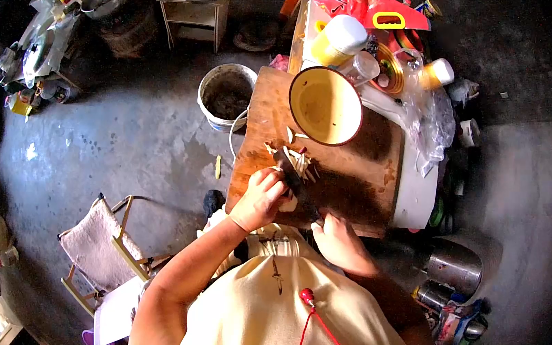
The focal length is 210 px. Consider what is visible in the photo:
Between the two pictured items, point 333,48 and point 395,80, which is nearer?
point 333,48

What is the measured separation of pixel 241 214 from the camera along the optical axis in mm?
403

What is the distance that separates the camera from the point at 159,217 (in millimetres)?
1218

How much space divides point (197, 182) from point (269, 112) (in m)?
0.951

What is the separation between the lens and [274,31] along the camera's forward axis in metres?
1.344

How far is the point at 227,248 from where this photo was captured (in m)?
0.373

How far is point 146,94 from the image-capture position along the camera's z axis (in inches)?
46.29

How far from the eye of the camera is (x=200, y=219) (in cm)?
127.4

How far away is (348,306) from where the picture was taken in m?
0.203

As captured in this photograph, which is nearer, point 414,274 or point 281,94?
point 281,94

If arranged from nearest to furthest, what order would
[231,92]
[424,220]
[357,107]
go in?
[357,107]
[424,220]
[231,92]

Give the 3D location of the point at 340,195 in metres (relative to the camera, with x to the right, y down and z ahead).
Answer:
(0.166, 0.059, 0.525)

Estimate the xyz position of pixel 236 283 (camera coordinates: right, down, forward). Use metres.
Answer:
(-0.048, 0.135, 0.230)

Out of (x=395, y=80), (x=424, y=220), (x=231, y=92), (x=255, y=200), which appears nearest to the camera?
(x=255, y=200)

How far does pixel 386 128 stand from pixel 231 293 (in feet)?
1.960

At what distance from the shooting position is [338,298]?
8.65 inches

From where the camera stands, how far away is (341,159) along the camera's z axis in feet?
1.709

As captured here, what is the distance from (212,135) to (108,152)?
2.505ft

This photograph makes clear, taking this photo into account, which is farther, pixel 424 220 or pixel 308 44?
pixel 424 220

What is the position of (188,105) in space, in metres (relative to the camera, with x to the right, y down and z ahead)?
(-0.562, -0.439, 1.246)

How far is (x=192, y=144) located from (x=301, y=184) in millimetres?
978

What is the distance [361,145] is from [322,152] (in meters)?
0.123

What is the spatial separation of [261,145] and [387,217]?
44.1 cm
